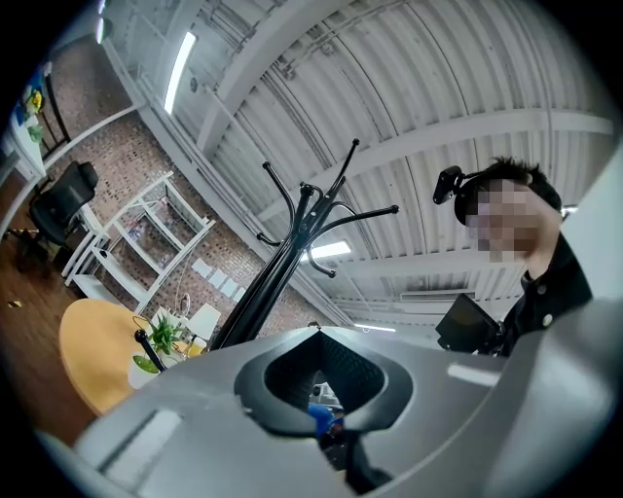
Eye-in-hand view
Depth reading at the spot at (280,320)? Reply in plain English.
Approximately 3.28 m.
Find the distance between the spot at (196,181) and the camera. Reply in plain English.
I'd say 2.10 m.
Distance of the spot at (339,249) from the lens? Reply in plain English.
That's 1.86 m.
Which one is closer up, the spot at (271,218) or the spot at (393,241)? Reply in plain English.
That would be the spot at (393,241).
